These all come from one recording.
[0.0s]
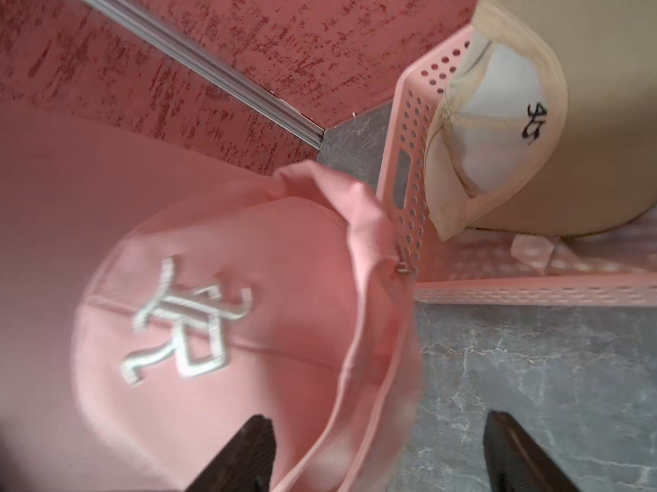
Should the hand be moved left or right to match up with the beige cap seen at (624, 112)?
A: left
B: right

B: right

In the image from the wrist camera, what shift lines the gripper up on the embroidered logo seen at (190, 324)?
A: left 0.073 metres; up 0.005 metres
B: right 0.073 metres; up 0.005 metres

A: left 0.073 metres; up 0.005 metres

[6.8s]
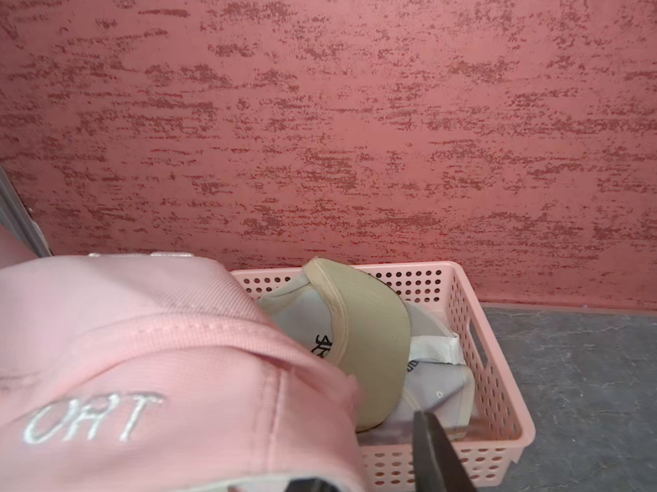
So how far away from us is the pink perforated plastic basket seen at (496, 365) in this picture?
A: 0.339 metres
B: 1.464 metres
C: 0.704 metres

A: 0.339 metres

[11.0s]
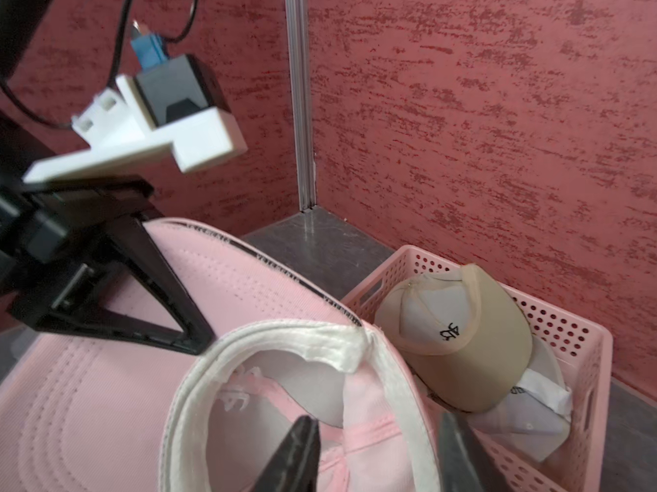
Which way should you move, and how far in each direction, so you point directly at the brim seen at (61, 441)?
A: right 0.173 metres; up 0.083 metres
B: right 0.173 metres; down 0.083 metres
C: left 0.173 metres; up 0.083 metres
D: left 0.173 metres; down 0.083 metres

D: left 0.173 metres; down 0.083 metres

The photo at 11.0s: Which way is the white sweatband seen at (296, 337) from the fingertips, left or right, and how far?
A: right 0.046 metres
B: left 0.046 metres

B: left 0.046 metres

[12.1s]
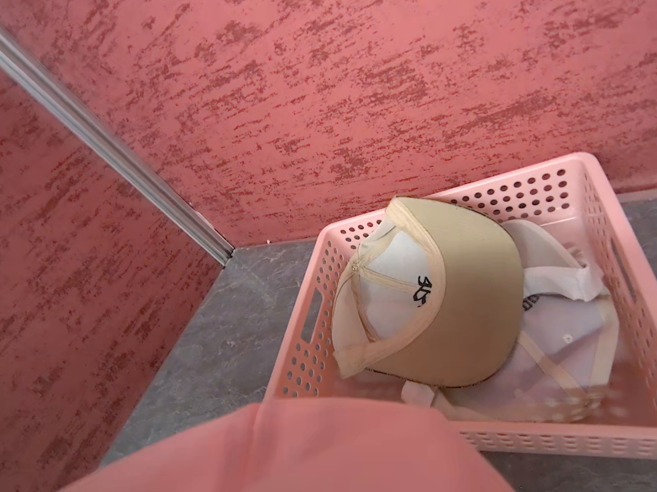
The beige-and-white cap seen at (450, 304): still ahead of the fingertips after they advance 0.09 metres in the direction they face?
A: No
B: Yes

B: Yes

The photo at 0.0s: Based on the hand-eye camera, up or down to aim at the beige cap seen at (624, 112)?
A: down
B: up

B: up

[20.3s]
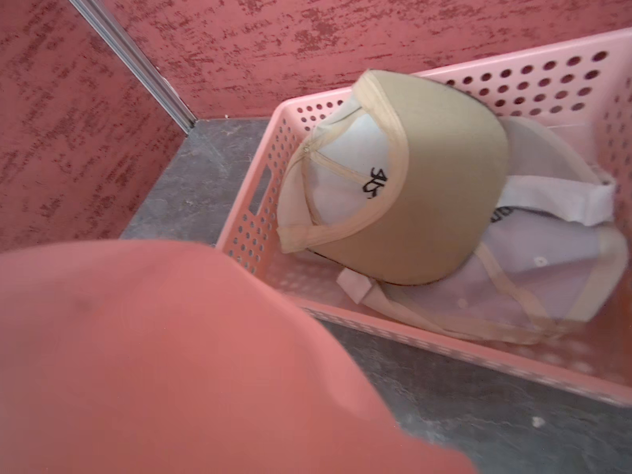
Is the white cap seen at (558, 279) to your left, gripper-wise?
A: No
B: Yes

A: No

